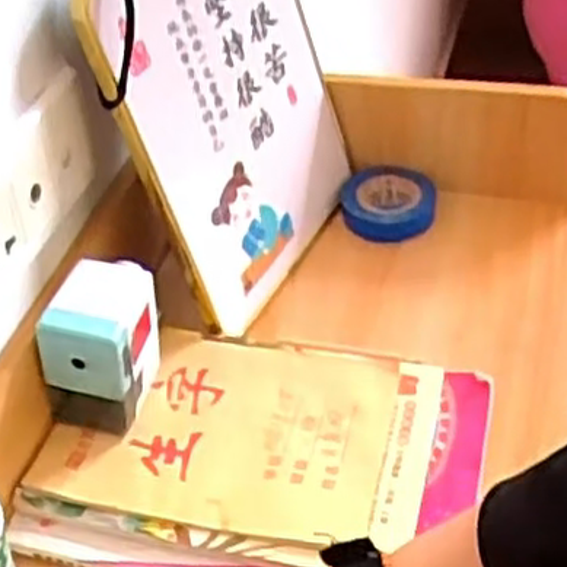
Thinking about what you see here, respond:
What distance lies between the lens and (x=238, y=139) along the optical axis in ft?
2.012

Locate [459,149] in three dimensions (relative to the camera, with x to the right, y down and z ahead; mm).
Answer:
(124, -95, 700)

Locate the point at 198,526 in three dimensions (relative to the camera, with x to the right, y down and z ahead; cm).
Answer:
(-4.3, 12.4, 51.0)

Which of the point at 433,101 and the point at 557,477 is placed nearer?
the point at 557,477

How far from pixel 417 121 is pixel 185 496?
315 mm

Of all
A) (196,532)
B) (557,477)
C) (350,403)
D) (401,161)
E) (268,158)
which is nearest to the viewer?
(557,477)

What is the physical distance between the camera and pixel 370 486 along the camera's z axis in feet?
1.719

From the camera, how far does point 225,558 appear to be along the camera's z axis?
0.501m

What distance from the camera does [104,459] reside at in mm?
538

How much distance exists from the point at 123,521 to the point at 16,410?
80 millimetres

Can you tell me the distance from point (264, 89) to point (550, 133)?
20.4 cm

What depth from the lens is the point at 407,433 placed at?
551 millimetres

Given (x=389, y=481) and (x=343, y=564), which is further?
(x=389, y=481)

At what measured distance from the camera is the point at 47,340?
0.511 meters

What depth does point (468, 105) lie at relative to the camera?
674mm

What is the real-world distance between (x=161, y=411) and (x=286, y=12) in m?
0.273

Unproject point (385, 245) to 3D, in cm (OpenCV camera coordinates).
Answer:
(7.1, -2.7, 69.2)

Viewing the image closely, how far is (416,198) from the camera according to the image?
2.304ft

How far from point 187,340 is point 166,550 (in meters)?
0.142

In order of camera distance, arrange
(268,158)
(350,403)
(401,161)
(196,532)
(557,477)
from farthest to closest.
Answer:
(401,161) > (268,158) > (350,403) > (196,532) > (557,477)

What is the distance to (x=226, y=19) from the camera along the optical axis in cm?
59.5

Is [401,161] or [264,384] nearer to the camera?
[264,384]

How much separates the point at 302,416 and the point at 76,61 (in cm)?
23.2
